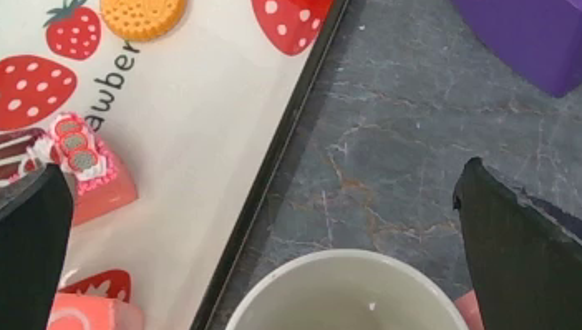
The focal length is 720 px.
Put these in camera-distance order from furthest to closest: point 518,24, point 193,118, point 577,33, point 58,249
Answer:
point 193,118
point 518,24
point 577,33
point 58,249

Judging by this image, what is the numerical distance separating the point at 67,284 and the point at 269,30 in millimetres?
164

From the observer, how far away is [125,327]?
31.0cm

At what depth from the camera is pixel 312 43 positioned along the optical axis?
0.37 metres

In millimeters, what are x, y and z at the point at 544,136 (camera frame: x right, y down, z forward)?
(121, -14, 347)

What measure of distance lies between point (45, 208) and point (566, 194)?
0.877 feet

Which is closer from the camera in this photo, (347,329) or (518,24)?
(347,329)

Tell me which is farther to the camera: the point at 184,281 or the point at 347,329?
the point at 184,281

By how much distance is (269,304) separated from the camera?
0.24 m

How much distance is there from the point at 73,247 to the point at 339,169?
13.5 cm

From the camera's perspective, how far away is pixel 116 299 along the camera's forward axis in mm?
311

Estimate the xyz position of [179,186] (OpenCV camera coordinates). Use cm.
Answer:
(-5.5, 1.0, 35.6)

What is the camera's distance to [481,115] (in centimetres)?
35.5

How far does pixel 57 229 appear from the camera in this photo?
0.14m

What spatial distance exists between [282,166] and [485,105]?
104mm

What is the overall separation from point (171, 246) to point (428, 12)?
17.9 cm

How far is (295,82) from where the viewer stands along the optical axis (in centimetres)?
35.9

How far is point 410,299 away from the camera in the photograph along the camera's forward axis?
0.24 m

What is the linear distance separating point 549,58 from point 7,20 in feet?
0.96

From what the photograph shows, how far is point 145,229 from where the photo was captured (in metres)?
0.35

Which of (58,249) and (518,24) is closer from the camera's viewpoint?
(58,249)

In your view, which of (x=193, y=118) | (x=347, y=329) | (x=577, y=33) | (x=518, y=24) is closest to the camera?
(x=347, y=329)

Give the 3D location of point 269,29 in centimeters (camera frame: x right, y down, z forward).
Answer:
(-1.2, -7.3, 38.0)
